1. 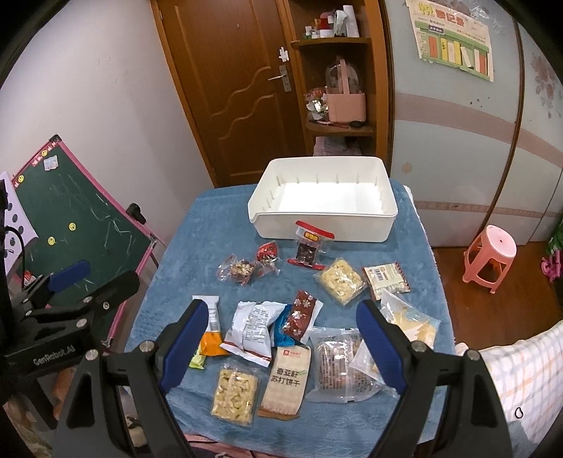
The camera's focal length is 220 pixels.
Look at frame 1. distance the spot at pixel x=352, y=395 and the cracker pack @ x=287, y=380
~4.0 inches
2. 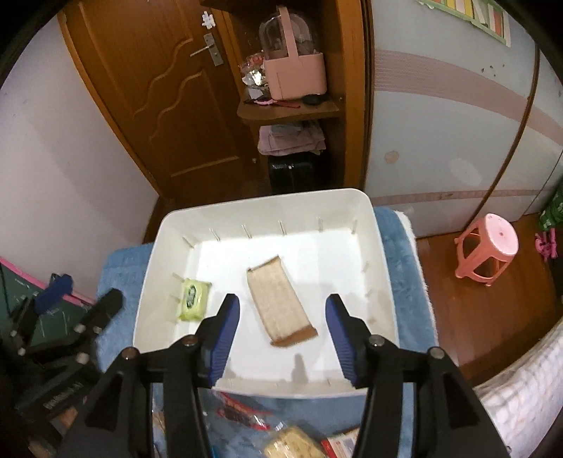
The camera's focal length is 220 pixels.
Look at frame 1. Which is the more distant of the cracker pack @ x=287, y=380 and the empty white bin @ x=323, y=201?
The empty white bin is deeper.
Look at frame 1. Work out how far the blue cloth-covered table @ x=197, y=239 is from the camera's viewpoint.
Its depth is about 21.7 inches.
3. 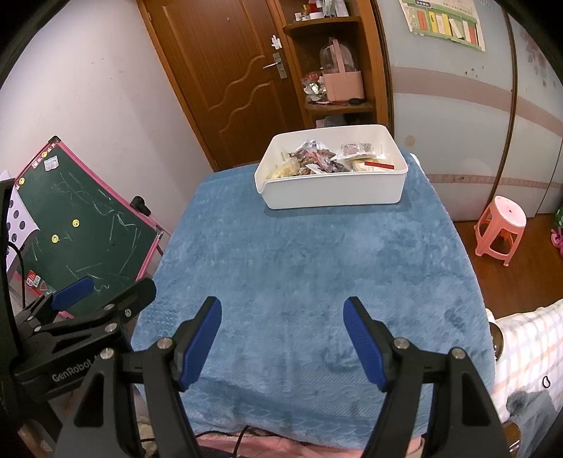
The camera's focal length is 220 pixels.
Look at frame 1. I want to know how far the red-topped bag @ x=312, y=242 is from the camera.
Close to 16.4 inches.
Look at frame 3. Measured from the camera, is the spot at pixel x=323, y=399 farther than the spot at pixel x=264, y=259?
No.
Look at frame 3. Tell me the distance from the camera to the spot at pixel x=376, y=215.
The depth is 15.5 inches.
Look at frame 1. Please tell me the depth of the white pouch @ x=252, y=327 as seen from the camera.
That's 12.3 inches.
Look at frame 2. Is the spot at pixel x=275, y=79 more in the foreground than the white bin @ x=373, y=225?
No.
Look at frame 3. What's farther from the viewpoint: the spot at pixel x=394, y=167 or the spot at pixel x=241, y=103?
The spot at pixel x=241, y=103 is more distant.
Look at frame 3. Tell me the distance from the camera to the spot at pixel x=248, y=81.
It's 45.1 inches away.
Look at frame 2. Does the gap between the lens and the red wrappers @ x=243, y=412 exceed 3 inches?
Yes.
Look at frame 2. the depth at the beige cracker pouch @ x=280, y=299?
I'd estimate 11.4 inches.
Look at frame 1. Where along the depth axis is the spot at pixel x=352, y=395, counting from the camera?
The depth is 9.5 inches.
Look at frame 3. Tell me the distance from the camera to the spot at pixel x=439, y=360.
Roughly 2.5 inches.
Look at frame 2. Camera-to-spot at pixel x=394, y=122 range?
Roughly 18.4 inches.
